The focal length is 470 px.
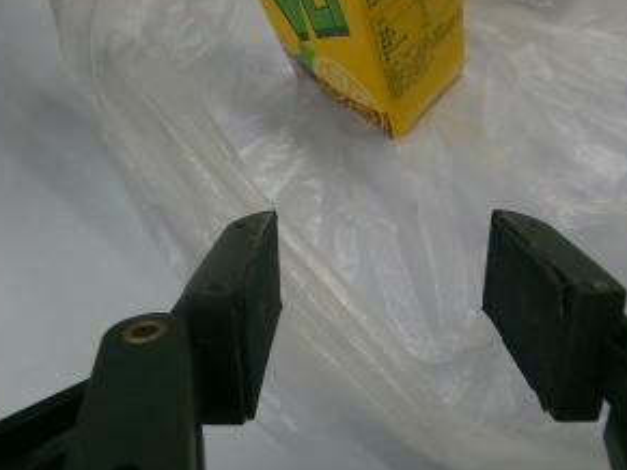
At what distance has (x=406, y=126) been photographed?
17.9cm

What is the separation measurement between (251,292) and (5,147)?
24.4 centimetres

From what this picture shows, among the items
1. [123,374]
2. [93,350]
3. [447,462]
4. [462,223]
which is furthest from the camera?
[93,350]

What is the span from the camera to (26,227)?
0.757 ft

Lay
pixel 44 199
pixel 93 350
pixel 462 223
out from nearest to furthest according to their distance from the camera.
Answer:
pixel 462 223 → pixel 93 350 → pixel 44 199

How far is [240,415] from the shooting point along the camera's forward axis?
7.5 cm

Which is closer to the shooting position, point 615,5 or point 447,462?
point 447,462

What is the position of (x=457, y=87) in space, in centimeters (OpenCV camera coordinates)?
(5.8, -5.9, 18.3)

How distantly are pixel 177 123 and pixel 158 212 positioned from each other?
0.046 m

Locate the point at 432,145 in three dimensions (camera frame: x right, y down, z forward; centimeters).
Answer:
(4.6, -3.4, 17.6)

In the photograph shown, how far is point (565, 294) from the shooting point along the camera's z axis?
0.225ft

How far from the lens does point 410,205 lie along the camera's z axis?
0.555 feet

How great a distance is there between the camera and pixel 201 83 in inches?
9.09

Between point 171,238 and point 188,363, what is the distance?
0.474 feet

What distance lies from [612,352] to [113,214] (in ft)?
0.665

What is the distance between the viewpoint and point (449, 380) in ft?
0.466

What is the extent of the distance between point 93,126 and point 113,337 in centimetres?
20.5

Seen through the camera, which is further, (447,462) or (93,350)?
(93,350)

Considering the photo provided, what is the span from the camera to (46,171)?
242 mm

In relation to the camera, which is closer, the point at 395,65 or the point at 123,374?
the point at 123,374

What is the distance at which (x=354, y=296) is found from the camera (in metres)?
0.164

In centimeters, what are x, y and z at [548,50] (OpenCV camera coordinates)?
(9.1, -7.1, 17.2)

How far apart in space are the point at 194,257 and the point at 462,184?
10.8 cm
